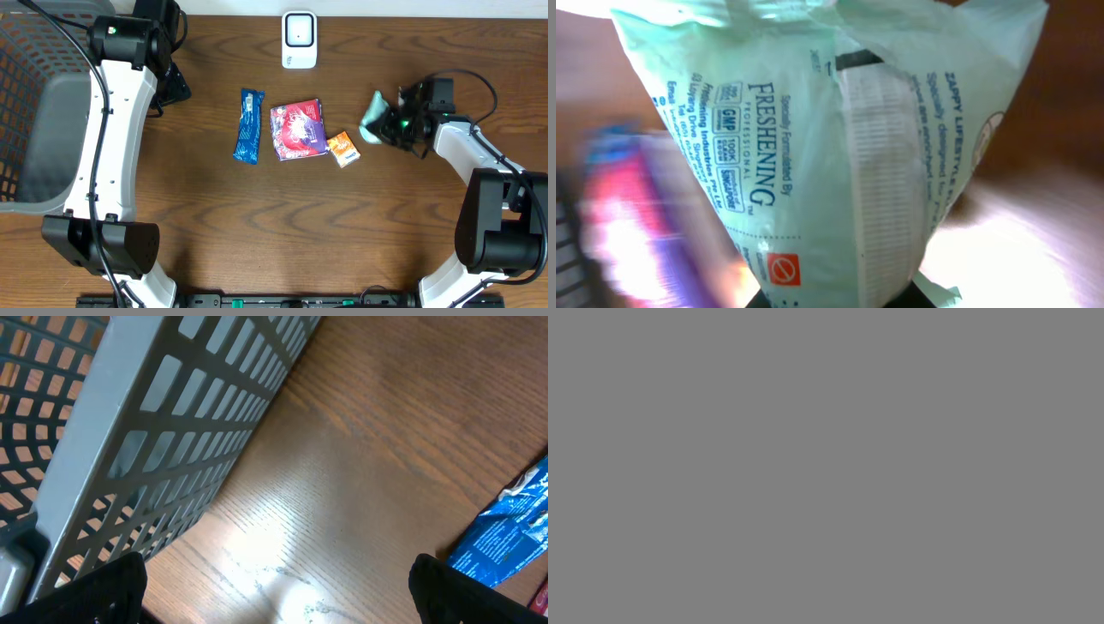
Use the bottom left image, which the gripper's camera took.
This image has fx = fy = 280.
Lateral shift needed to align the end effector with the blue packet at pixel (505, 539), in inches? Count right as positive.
+9.1
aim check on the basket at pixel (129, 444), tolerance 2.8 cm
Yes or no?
no
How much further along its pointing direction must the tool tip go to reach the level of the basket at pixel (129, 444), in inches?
1.6
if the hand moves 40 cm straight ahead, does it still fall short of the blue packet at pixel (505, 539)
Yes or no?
no
